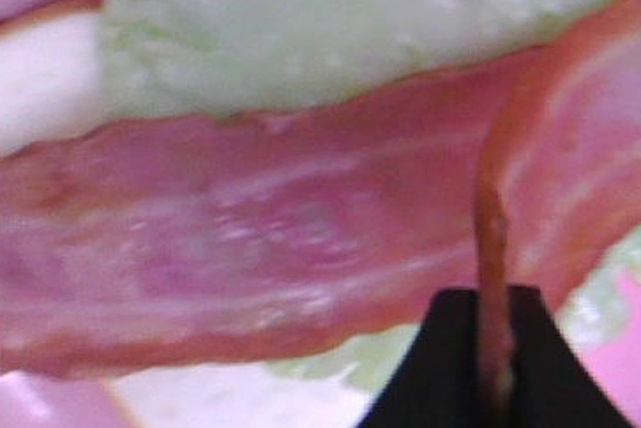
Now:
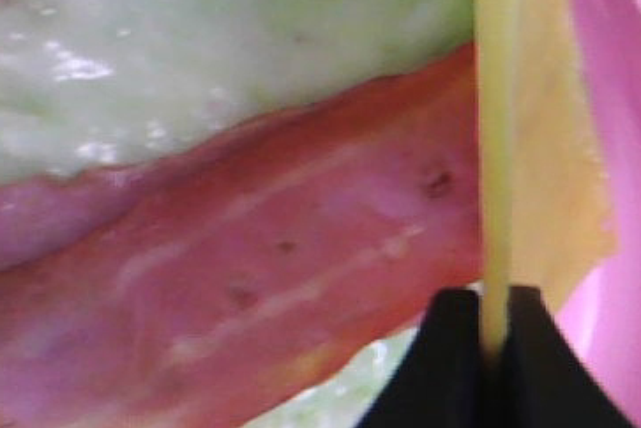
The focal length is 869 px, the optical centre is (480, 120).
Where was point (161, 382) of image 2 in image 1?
[296, 331]
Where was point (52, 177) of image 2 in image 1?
[209, 115]
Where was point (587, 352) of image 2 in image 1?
out of view
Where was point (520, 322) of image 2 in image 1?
on the gripper
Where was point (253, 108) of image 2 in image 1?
[409, 64]
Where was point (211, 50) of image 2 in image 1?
[374, 0]
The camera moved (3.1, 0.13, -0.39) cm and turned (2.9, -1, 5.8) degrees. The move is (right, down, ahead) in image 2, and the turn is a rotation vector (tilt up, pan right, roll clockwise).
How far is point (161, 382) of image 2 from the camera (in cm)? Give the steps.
In image 1: (296, 331)
Lens distortion: small
With the camera's turn undone = (296, 331) rotated by (-2.9, 1, -5.8) degrees = (334, 394)
Shift in x = 334 - 161 = 173 px
Pixels from centre = 334 - 480 = -146 px
Depth = (focal length * move right - pixels from centre * move ahead) / shift = (869 * 3.1 - (-146) * (-0.39)) / 173 = (2693.9 - 56.94) / 173 = 2636.96 / 173 = 15.2 cm
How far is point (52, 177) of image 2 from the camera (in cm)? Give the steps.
In image 1: (209, 115)
Lens distortion: small
With the camera's turn undone = (209, 115) rotated by (-2.9, 1, -5.8) degrees = (228, 185)
Shift in x = 228 - 52 = 176 px
Pixels from centre = 228 - 480 = -252 px
Depth = (focal length * move right - pixels from centre * move ahead) / shift = (869 * 3.1 - (-252) * (-0.39)) / 176 = (2693.9 - 98.28) / 176 = 2595.62 / 176 = 14.7 cm
